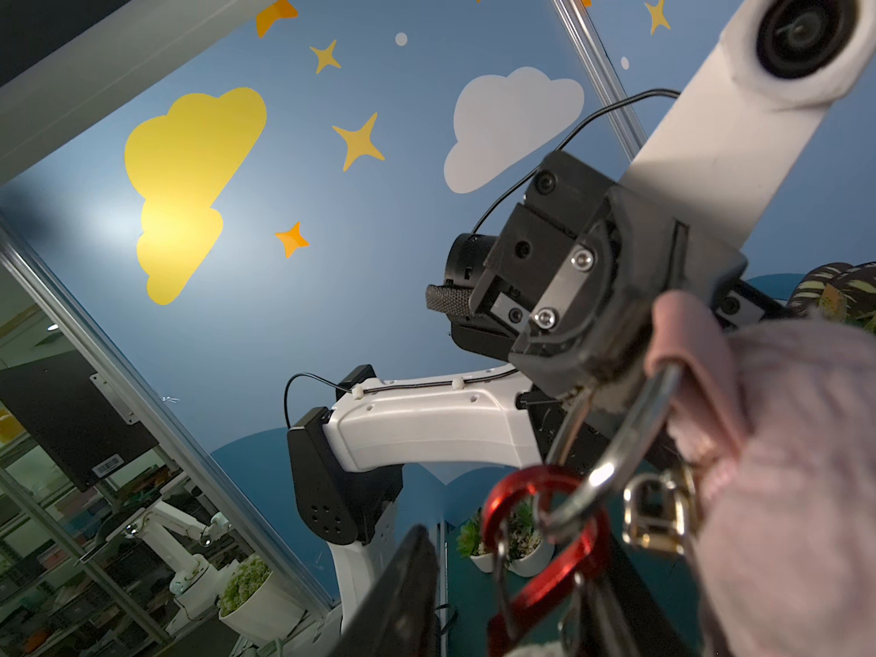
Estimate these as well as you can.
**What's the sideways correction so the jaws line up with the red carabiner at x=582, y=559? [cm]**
right: 1.1 cm

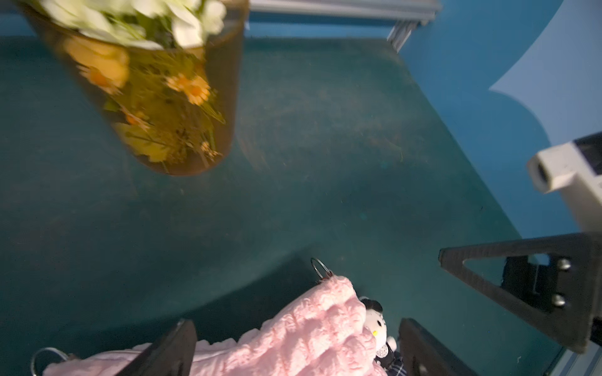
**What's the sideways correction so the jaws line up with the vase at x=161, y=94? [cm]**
left: 10.7 cm

